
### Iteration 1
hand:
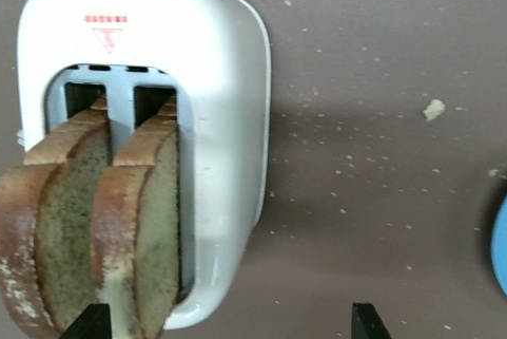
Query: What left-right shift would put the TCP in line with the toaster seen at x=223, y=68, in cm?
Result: 0.8 cm to the left.

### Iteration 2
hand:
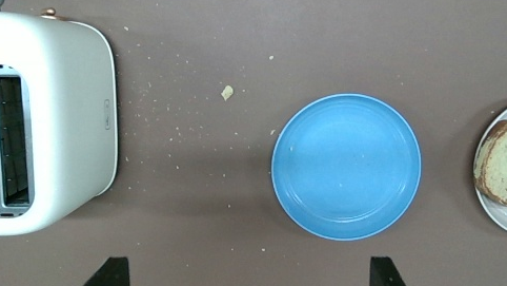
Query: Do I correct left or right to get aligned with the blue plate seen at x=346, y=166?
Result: Right.

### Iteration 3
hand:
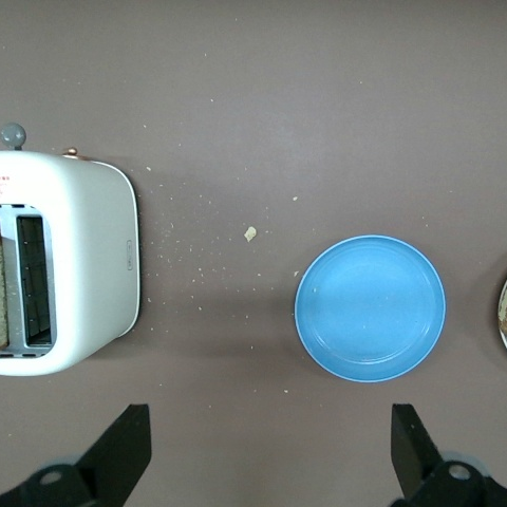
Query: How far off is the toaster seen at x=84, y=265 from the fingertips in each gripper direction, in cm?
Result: 20.2 cm to the left, 3.3 cm up and 24.4 cm forward.
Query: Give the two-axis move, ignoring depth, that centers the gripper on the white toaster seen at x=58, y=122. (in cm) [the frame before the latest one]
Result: 20.6 cm to the left and 3.0 cm up.
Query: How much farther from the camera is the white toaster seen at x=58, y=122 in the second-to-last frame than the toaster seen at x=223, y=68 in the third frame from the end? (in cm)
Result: 18.0 cm.
